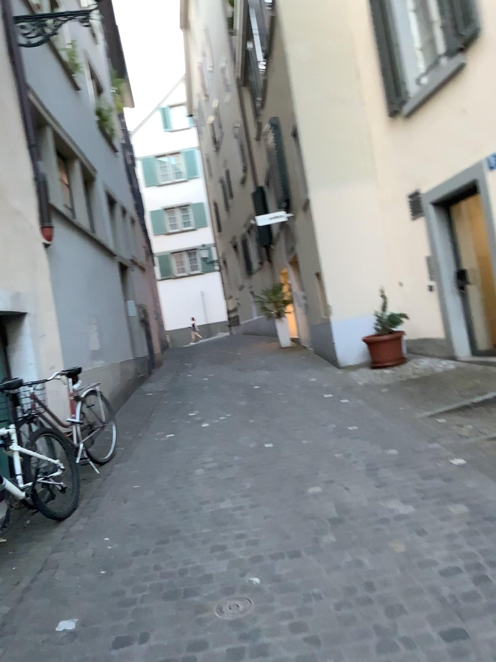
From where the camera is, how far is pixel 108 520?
3652mm

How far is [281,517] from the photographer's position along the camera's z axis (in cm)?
327

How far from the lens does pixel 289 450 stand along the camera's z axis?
4566 mm

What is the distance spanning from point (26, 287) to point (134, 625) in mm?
3131

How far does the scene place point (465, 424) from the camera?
4.48 metres

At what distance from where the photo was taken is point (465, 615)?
84.1 inches

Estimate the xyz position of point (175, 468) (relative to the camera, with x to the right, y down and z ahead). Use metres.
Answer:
(-0.59, 1.20, 4.59)

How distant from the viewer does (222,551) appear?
2.96 meters

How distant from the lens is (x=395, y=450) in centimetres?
412

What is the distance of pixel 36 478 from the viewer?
11.9 ft

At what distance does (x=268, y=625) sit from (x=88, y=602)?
0.94 metres

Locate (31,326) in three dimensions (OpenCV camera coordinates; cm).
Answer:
(-185, 2, 472)

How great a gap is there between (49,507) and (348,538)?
2.09 m

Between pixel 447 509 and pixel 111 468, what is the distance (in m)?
2.97

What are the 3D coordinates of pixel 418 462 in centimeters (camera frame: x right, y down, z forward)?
(119, 96, 380)

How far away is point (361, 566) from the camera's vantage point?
2.59 meters
